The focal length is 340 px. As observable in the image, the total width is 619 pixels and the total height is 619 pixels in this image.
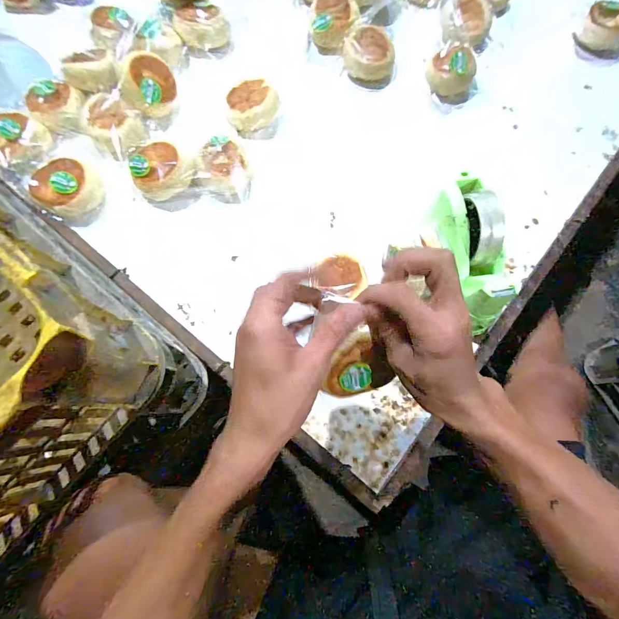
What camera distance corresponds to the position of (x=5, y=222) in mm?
372

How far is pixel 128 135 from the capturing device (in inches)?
21.58

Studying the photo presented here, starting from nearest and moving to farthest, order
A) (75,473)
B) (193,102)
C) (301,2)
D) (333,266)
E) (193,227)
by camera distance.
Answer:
(75,473), (333,266), (193,227), (193,102), (301,2)

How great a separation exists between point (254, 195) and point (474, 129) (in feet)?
1.32

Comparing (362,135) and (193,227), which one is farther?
(362,135)

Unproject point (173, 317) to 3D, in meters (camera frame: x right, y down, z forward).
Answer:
(-0.192, 0.012, 0.490)

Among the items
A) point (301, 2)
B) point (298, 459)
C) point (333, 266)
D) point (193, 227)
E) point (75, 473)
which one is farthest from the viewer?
point (301, 2)

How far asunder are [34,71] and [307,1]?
20.43 inches

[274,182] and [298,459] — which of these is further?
[274,182]

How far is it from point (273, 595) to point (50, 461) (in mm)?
242

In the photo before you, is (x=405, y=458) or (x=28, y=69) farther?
(x=28, y=69)

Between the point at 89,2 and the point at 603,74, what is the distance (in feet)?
3.34

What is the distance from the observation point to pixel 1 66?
648mm

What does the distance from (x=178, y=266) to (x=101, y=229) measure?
0.13m

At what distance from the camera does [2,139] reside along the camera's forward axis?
54.9cm

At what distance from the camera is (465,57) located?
575mm

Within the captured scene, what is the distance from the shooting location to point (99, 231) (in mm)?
531

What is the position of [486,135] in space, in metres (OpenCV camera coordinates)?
(0.310, -0.303, 0.594)

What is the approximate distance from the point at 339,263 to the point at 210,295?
19.5 cm

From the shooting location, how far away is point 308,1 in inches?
26.12

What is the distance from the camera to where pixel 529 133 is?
0.59 metres

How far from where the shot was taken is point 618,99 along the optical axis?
0.61m

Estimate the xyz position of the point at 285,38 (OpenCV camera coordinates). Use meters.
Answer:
(-0.044, -0.507, 0.654)
